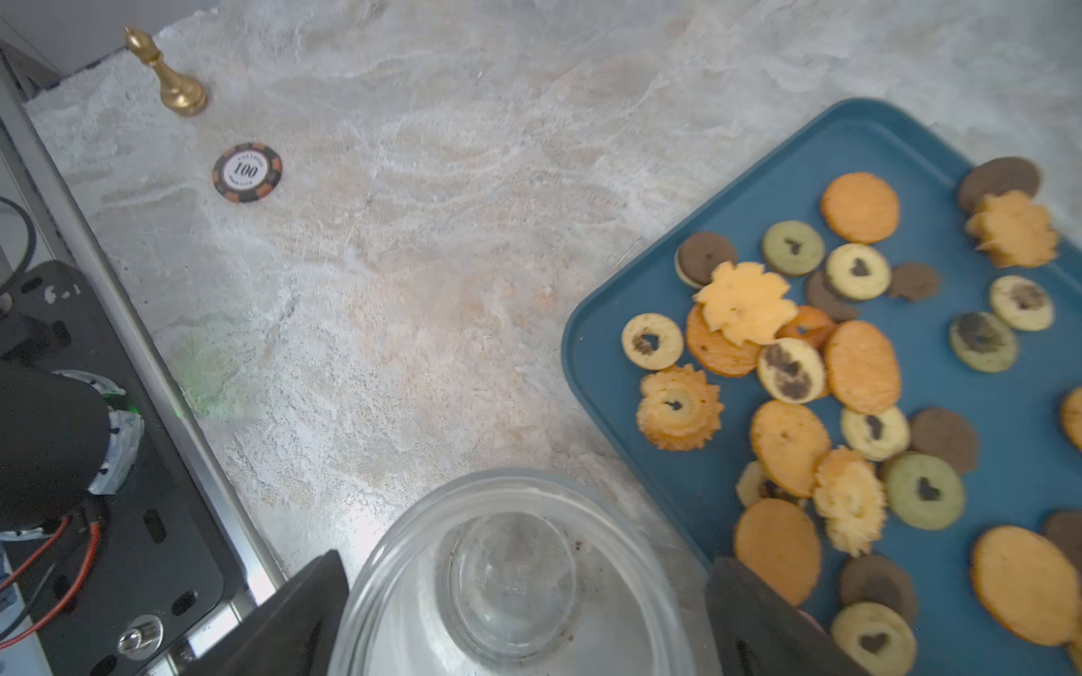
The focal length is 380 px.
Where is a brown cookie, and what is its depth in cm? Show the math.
Location: (944, 437)
Edge pixels: (936, 456), (959, 414)
Size in the image = sqrt((959 - 936)**2 + (456 - 414)**2) = 48 px
True size ~ 2.5 cm
Distance from the camera = focal length * true size / size in the image = 380 * 2.5 / 48 = 19.8 cm
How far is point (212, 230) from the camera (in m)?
0.23
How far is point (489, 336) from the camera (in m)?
0.21
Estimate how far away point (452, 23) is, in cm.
28.1
